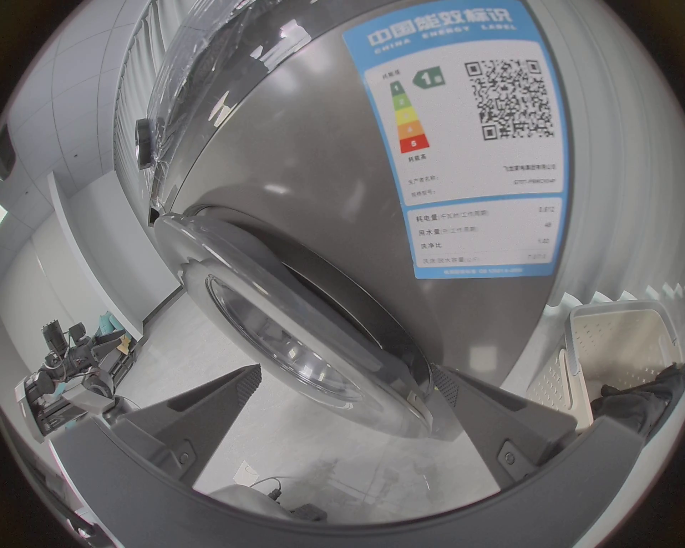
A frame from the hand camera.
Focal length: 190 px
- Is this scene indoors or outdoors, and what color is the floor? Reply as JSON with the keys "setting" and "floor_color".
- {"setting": "indoors", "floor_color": "grey"}
- Check: the blue energy label at (471, 136) nearer than 3.3cm to camera? (Y/N)
- N
- Of the spot at (303, 126) and the spot at (178, 353), which sits deeper in the scene?
- The spot at (178, 353) is the more distant one.
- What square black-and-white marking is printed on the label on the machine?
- A QR code
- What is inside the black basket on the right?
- The basket is beige, not black; something dark is in it.
